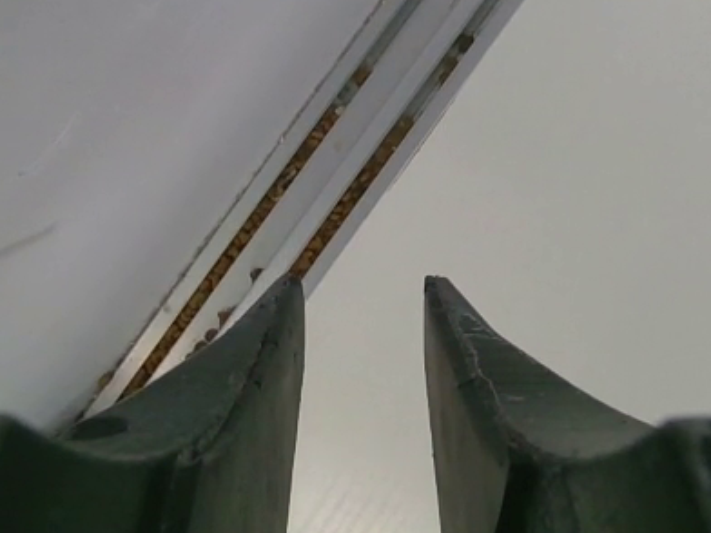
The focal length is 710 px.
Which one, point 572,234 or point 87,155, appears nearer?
point 87,155

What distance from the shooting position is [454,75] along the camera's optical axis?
1.124 feet

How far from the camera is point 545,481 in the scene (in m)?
0.048

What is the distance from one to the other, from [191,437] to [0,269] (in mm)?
190

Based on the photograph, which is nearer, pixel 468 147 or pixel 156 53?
pixel 156 53

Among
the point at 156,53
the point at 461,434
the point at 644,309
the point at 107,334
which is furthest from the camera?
the point at 107,334

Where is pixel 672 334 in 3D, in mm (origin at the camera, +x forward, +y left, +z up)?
(317, -143, -30)

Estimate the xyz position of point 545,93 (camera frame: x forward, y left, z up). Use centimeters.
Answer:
(32.4, -8.9, 8.1)

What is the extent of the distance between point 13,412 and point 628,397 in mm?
277

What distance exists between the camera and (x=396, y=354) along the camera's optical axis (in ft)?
1.089

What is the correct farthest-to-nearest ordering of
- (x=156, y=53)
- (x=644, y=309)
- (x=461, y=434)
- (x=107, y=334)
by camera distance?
1. (x=107, y=334)
2. (x=644, y=309)
3. (x=156, y=53)
4. (x=461, y=434)

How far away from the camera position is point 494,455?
0.065 m

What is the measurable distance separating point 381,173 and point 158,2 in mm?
163

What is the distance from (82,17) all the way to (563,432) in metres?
0.165

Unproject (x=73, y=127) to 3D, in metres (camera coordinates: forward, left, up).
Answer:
(0.213, 0.086, 0.042)

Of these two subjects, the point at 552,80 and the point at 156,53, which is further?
the point at 552,80

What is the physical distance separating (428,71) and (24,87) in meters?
0.217

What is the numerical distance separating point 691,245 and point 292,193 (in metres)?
0.201

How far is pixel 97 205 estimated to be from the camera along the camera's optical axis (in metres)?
0.259

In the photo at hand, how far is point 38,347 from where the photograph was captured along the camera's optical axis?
300 millimetres

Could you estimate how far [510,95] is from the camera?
1.068 feet

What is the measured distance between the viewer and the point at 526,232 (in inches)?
12.78

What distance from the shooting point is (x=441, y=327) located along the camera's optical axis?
0.114 meters
